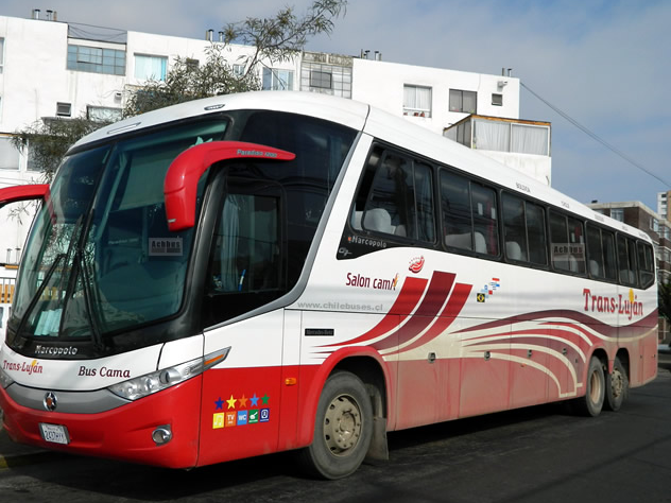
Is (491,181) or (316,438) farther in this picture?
(491,181)

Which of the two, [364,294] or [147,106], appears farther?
[147,106]

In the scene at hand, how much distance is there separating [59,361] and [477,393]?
5.48 meters

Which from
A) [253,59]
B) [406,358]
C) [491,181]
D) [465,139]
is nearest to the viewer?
[406,358]

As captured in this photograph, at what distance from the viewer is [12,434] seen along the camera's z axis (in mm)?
6526

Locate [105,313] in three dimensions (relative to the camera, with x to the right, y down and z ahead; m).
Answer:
(-1.83, 0.49, 5.99)

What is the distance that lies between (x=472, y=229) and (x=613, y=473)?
3.27m

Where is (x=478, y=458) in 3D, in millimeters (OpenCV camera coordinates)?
(1649, 2398, 8783)

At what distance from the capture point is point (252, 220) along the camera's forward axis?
6.40 meters

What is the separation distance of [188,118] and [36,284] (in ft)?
6.53

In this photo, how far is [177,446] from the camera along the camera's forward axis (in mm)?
5686

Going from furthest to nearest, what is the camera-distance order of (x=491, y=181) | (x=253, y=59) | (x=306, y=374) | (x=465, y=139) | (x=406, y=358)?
(x=465, y=139), (x=253, y=59), (x=491, y=181), (x=406, y=358), (x=306, y=374)

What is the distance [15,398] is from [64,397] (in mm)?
725

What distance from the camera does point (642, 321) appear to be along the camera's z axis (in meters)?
16.1

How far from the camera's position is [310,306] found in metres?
6.87

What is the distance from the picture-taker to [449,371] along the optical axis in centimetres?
904

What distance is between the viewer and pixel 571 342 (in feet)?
41.6

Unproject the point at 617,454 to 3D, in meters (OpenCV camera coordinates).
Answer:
(3.49, 2.52, 9.44)

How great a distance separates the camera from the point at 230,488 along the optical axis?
679cm

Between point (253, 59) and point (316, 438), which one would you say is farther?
point (253, 59)

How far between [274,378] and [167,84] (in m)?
9.23

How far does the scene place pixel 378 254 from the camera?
7682 millimetres

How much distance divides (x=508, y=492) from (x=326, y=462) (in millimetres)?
1718
